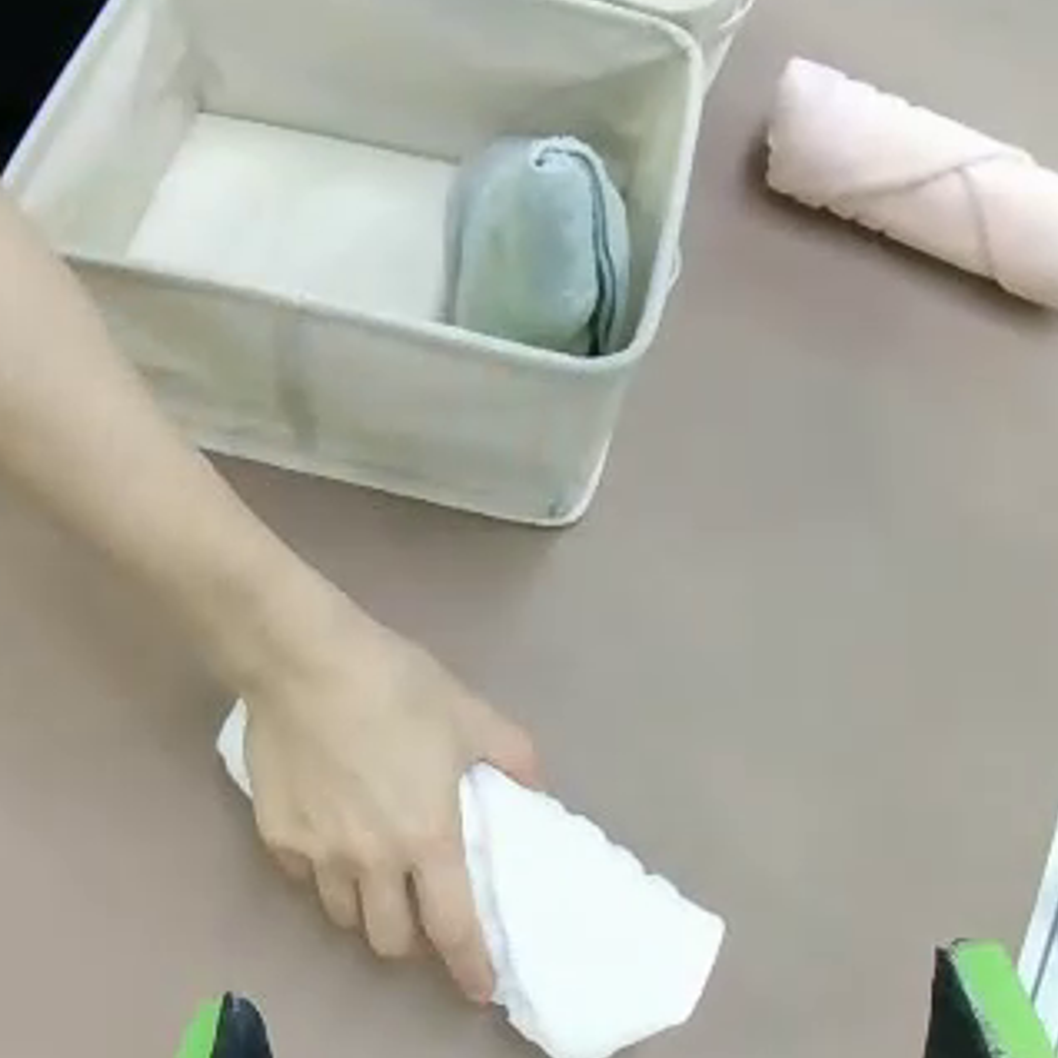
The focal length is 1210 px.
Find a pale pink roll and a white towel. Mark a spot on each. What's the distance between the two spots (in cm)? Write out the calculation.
Pale pink roll: at (860, 154), depth ≈ 61.1 cm
White towel: at (600, 953), depth ≈ 45.3 cm
Gap across the image ≈ 42.9 cm
Depth gap = 61.1 - 45.3 = 15.8 cm
Straight-line distance = sqrt(gap across the image^2 + depth gap^2) = sqrt(42.9^2 + 15.8^2) = 45.7 cm
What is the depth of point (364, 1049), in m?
0.503
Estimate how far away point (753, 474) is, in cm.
60.9
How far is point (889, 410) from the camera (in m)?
0.632
